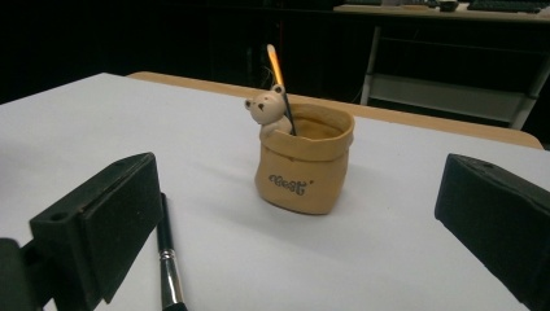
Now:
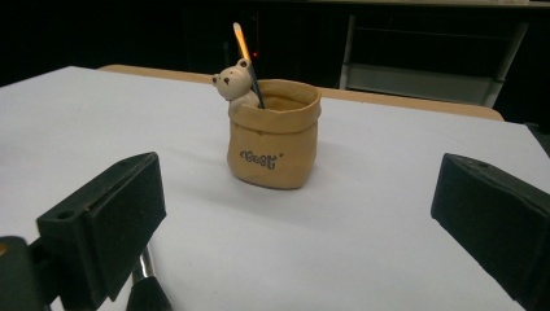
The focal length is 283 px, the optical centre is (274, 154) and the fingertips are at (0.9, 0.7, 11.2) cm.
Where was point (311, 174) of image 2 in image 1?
[339, 199]
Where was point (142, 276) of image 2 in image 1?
[171, 302]
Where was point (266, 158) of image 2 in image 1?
[296, 184]
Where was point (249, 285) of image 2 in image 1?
out of view
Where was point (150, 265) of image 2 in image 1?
[179, 290]
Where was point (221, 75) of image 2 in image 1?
[255, 100]
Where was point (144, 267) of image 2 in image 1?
[174, 292]
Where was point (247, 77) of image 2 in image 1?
[281, 103]
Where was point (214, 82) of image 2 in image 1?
[248, 105]
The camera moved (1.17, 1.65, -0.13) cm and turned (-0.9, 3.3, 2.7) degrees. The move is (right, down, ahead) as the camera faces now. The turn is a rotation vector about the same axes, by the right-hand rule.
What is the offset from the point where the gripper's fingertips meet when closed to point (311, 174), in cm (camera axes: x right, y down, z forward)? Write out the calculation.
In image 1: (339, 199)
Lens distortion: small
With the camera's turn undone = (339, 199) rotated by (0.9, -3.3, -2.7) degrees = (324, 191)
Shift in y = 191 - 174 = 17 px
Pixels from centre = 191 - 154 = 37 px
Depth = (focal length · move down - pixels from centre · move ahead) / shift = (283 · 1.65 - 37 · (-0.13)) / 17 = (466.95 - (-4.81)) / 17 = 471.76 / 17 = 27.8 cm
Right of the camera = (x - centre x) · depth / focal length = (311 - 274) · 27.8 / 283 = 3.6 cm
Down from the camera = (y - centre y) · depth / focal length = (174 - 154) · 27.8 / 283 = 2.0 cm
From the fingertips = (right, down, depth) - fingertips = (3.6, 2.0, 27.8) - (0.9, 0.7, 11.2) = (2.7, 1.3, 16.6) cm
Would closing now pinch that exact spot? no
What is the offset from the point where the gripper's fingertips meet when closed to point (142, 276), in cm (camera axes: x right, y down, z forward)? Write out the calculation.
In image 1: (171, 302)
Lens distortion: small
With the camera's turn undone = (171, 302) rotated by (0.9, -3.3, -2.7) degrees = (160, 305)
Shift in y = 305 - 276 = 29 px
Pixels from centre = 305 - 154 = 151 px
Depth = (focal length · move down - pixels from centre · move ahead) / shift = (283 · 1.65 - 151 · (-0.13)) / 29 = (466.95 - (-19.63)) / 29 = 486.58 / 29 = 16.8 cm
Right of the camera = (x - centre x) · depth / focal length = (142 - 274) · 16.8 / 283 = -7.8 cm
Down from the camera = (y - centre y) · depth / focal length = (276 - 154) · 16.8 / 283 = 7.2 cm
From the fingertips = (right, down, depth) - fingertips = (-7.8, 7.2, 16.8) - (0.9, 0.7, 11.2) = (-8.7, 6.5, 5.6) cm
Would closing now pinch that exact spot? no
